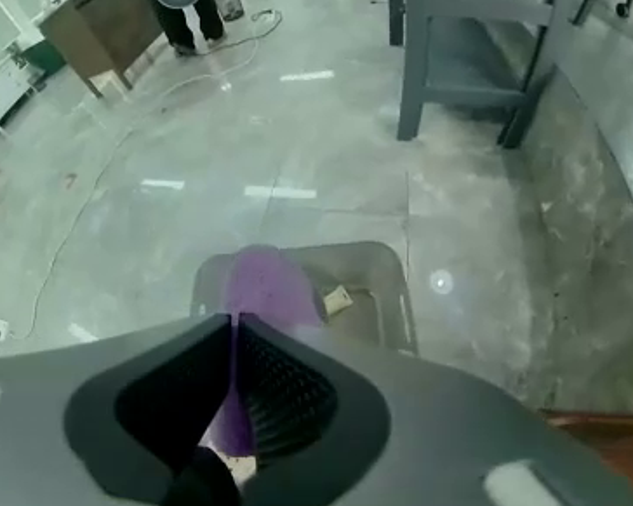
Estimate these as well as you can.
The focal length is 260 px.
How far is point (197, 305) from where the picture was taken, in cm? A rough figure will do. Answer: 49cm
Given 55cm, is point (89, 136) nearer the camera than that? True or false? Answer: false
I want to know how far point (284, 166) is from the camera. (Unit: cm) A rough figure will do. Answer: 86cm
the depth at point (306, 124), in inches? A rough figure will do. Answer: 36in
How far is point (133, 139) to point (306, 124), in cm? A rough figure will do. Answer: 93cm
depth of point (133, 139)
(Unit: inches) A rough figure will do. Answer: 41in
